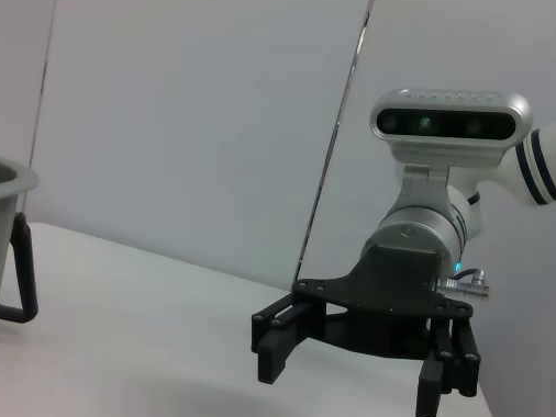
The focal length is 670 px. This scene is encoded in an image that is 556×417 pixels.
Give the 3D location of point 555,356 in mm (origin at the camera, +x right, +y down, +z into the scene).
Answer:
(351, 189, 870)

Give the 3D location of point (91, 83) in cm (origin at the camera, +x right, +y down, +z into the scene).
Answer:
(-24.9, -16.7, 89.4)

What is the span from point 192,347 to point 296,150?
0.344 meters

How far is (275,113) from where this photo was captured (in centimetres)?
88.1

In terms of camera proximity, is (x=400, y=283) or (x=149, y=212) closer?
(x=400, y=283)

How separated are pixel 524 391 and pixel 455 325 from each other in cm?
57.4

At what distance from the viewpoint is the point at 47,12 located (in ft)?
2.837

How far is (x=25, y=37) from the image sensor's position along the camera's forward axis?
0.826m

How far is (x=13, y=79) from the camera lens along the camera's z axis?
0.826 metres

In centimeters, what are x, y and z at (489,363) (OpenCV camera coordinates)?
(27.4, 20.3, 88.3)

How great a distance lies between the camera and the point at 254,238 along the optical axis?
912 mm

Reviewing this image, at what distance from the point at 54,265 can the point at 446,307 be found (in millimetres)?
520

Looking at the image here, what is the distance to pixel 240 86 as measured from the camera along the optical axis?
34.57 inches

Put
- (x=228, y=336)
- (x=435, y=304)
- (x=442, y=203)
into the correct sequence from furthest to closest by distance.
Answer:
1. (x=228, y=336)
2. (x=442, y=203)
3. (x=435, y=304)

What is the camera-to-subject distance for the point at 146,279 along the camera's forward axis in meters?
0.794

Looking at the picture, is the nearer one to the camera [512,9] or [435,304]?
[435,304]

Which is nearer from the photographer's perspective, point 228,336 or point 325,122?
point 228,336

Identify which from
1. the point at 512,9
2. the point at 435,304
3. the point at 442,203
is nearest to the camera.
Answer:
the point at 435,304

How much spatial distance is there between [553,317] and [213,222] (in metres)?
0.452

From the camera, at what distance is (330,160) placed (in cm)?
88.7

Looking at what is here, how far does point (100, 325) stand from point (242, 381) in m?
0.150

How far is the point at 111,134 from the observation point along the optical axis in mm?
904

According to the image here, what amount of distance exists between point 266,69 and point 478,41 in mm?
259
